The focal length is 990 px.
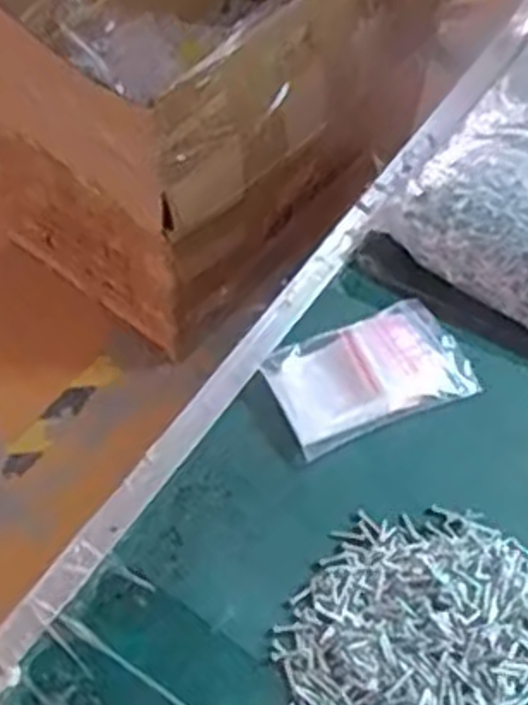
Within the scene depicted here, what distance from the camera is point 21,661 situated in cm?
50.9

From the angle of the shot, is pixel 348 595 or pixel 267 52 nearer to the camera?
pixel 348 595

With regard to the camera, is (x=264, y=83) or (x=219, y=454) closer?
(x=219, y=454)

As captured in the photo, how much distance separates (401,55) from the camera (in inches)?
56.77

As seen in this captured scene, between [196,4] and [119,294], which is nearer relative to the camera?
[119,294]

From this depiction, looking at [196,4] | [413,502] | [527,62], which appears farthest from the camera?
[196,4]

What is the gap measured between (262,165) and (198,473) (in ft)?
2.546

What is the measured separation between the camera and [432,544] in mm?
537

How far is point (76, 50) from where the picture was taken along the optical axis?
1.390 meters

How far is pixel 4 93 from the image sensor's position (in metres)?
1.312

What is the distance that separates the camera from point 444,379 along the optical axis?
1.976ft

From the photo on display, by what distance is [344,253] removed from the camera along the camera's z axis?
0.663 metres

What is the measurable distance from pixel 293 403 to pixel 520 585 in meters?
0.163

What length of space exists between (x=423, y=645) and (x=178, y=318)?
959 millimetres

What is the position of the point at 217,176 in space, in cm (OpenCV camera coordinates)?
(-5.8, -22.0, 123.1)

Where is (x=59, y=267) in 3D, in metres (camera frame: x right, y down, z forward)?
(-0.313, -0.130, 1.505)

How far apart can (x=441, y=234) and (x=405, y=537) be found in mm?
203

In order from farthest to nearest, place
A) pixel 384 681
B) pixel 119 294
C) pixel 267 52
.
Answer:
1. pixel 119 294
2. pixel 267 52
3. pixel 384 681

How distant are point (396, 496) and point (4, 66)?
0.962m

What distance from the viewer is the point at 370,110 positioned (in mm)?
1423

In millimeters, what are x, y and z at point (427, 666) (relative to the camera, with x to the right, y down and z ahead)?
(82, 158, 501)

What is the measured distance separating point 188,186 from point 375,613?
2.586ft

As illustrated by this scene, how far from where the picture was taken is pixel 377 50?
1.393m
